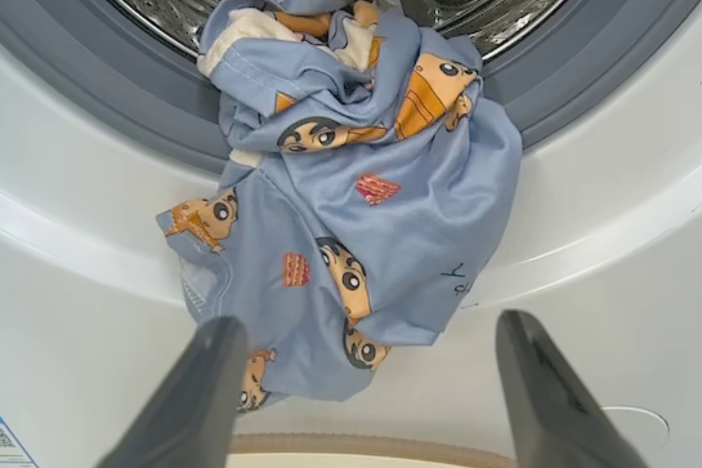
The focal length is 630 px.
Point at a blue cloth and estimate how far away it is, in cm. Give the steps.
Position in the image: (341, 240)
Opposite edges: (223, 174), (499, 238)
Size in pixels = √((499 − 223)² + (238 − 174)²) = 283 px
True size ≈ 12.7 cm
Depth = focal length × true size / size in pixels = 630 × 12.7 / 283 = 28.3 cm
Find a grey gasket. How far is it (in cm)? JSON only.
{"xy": [124, 76], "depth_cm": 27.2}
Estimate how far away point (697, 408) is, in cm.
43.7
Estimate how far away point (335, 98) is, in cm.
27.5
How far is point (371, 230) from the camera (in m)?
0.261
